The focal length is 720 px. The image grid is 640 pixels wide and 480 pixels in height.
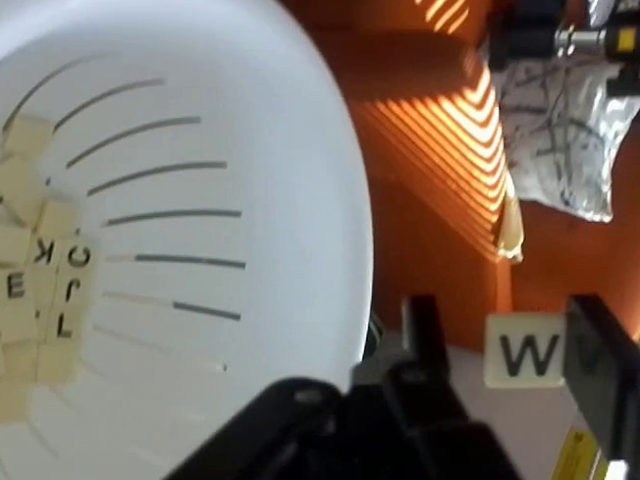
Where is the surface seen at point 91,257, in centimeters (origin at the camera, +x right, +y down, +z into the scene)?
(-12.3, 1.0, 40.4)

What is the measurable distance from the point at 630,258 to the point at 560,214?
16.3 cm

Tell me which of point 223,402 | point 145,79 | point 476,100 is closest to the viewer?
point 145,79

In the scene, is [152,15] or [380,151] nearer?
[152,15]

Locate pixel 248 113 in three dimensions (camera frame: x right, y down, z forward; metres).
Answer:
(-0.032, -0.059, 0.339)

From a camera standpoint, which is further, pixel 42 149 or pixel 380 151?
pixel 380 151

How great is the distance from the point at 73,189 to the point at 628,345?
0.317 meters

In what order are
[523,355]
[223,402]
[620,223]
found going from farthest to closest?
[620,223]
[223,402]
[523,355]

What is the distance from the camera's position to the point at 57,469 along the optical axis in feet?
1.194

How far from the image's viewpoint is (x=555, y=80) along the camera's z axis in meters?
1.286

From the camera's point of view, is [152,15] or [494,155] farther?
[494,155]

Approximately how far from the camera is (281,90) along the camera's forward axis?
0.318 meters

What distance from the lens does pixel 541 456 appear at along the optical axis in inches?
57.80

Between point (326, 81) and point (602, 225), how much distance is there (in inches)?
46.84

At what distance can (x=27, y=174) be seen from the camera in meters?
0.366

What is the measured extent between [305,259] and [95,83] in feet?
0.437

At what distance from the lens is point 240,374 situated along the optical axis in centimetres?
40.1

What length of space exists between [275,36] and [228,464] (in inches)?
8.54

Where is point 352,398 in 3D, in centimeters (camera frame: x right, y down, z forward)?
(0.6, 2.8, 12.8)

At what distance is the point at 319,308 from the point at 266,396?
263 mm

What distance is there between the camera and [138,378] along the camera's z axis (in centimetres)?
40.9

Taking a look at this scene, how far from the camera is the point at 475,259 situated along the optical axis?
3.813 ft

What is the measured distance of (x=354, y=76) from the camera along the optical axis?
0.929 metres
